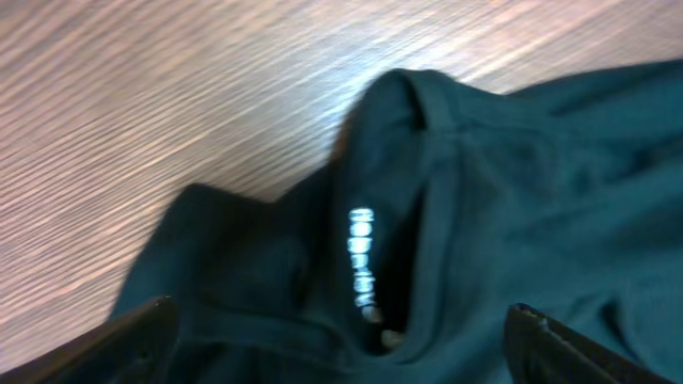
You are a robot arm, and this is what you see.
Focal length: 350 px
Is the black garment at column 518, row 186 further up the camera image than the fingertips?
Yes.
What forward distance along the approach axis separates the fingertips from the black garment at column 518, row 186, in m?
Something like 0.107 meters.
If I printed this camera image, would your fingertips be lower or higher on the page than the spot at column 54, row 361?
In the camera image, the fingertips appear higher than the spot at column 54, row 361.
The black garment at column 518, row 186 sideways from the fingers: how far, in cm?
10.0 centimeters to the right to line up with the black garment at column 518, row 186.
